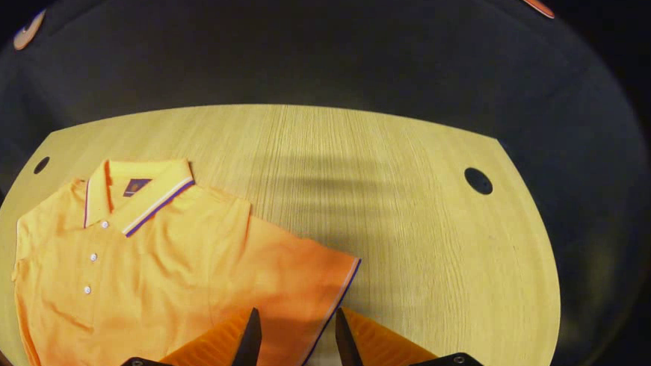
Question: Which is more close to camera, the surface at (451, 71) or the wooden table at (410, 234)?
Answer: wooden table at (410, 234)

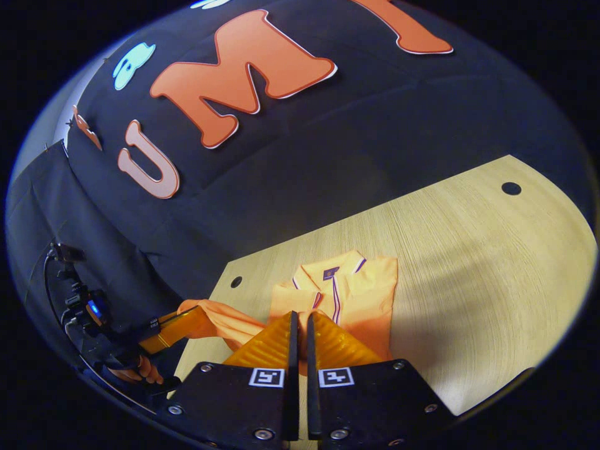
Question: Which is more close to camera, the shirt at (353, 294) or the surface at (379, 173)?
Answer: shirt at (353, 294)

